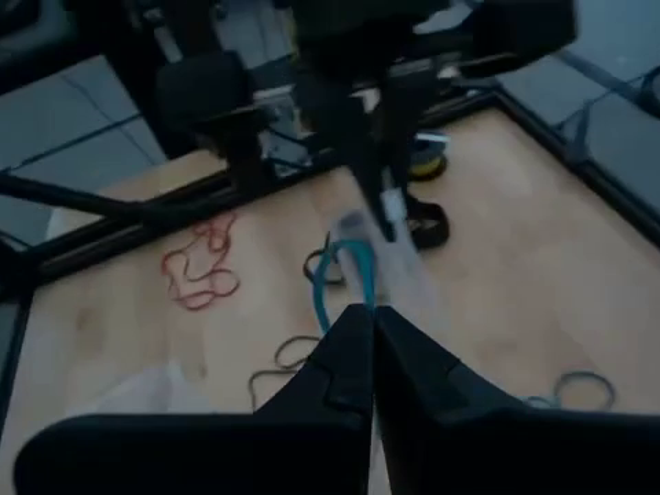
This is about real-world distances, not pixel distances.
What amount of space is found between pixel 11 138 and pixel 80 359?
2.866m

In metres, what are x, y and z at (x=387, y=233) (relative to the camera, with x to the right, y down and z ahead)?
(0.029, -0.007, 0.232)

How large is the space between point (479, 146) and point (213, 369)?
44.2 cm

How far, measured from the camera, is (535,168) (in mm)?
556

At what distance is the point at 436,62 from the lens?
0.214 m

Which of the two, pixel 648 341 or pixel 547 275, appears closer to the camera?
pixel 648 341

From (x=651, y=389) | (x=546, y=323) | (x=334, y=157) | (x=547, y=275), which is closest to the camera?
(x=651, y=389)

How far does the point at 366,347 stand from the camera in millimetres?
80

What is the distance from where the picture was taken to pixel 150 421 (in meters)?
0.035

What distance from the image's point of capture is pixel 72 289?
0.614 m

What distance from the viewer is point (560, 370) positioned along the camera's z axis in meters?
0.391

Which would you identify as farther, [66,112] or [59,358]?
[66,112]

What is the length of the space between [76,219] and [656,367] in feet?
2.529

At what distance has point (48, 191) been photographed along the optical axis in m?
0.545

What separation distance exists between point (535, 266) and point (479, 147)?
207mm

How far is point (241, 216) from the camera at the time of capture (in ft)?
2.059

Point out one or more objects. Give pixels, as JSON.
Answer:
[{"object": "teal rubber band", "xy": [332, 272]}]

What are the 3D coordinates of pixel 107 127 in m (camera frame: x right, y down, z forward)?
(-1.251, -0.677, 2.477)
